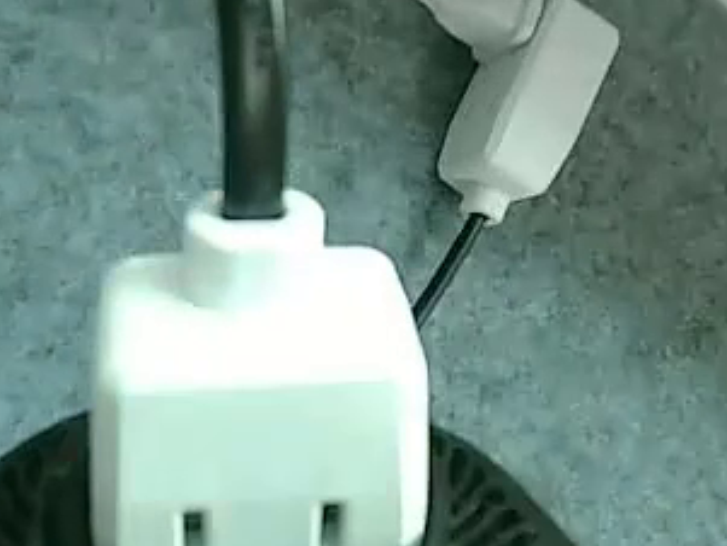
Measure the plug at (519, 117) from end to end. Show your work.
Actual span ≈ 5.7 cm
Edge pixels: (471, 214), (578, 0)
Apparent span = sqrt((578 - 471)^2 + (214 - 0)^2) = 239 px
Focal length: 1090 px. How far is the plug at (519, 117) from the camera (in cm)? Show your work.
Depth = focal length * actual span / apparent span = 1090 * 5.7 / 239 = 26.0 cm
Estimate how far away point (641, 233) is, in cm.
29.7
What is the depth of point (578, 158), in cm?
29.3
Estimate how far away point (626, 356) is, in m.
0.289
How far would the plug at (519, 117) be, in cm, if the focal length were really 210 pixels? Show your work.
Depth = focal length * actual span / apparent span = 210 * 5.7 / 239 = 5.0 cm
